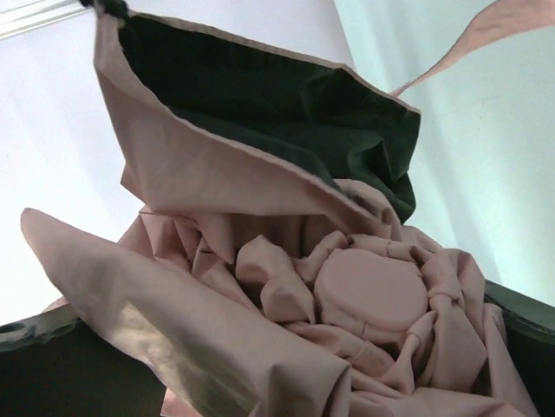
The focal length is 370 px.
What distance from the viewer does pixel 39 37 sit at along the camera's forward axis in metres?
0.719

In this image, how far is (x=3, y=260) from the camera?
2.558 ft

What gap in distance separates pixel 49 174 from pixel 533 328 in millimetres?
856

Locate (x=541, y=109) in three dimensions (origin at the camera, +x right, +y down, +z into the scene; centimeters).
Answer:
(23.8, -9.0, 31.9)

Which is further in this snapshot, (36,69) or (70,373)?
(36,69)

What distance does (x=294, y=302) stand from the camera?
0.269 ft

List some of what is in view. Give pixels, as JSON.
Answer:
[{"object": "round pink cap", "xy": [369, 294]}]

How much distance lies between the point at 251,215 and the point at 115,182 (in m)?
0.745

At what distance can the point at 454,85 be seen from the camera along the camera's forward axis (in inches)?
17.20

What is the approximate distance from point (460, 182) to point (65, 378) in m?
0.534

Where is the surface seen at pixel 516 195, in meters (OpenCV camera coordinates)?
(0.267, -0.015, 0.397)

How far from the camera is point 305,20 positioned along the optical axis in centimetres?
77.2

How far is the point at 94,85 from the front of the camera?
2.424ft

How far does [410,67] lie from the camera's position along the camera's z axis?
0.529 metres

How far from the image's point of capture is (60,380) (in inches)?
2.78

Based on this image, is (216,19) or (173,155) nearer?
(173,155)

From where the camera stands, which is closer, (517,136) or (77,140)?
(517,136)

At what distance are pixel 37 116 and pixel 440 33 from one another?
72.4 centimetres
